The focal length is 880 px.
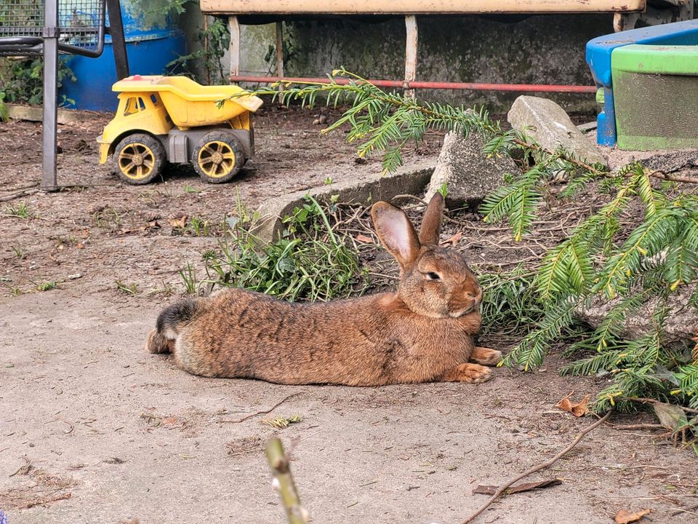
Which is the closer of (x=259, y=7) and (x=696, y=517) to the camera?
(x=696, y=517)

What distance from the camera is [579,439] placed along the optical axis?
9.30ft

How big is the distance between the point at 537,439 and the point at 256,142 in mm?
5650

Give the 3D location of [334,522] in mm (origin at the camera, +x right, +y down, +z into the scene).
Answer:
(-41, 712, 2400)

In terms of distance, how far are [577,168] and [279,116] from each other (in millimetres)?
6698

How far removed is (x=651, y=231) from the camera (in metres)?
2.30

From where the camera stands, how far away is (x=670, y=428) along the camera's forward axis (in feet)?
9.29

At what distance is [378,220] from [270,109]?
6.37 m

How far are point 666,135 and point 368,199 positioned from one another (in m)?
1.78

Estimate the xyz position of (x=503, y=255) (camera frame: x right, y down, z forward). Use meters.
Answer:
(0.78, -0.03, 4.44)

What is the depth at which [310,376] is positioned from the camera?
3.44 m

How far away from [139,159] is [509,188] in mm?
4511

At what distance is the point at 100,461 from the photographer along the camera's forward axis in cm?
282

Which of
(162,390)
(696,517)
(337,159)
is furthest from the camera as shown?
(337,159)

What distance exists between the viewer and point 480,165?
5.12 meters

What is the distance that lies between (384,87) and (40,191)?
418cm

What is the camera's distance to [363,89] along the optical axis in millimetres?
2836

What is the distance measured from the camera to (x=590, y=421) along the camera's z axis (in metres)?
2.99

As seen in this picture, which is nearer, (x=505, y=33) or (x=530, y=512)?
(x=530, y=512)

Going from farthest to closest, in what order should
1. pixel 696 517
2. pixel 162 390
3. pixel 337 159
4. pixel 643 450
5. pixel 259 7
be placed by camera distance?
pixel 259 7, pixel 337 159, pixel 162 390, pixel 643 450, pixel 696 517

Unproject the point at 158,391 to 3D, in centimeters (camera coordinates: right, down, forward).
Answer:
(-74, 50, 341)

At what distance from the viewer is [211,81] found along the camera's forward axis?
33.4 feet

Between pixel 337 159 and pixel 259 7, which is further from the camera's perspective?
pixel 259 7
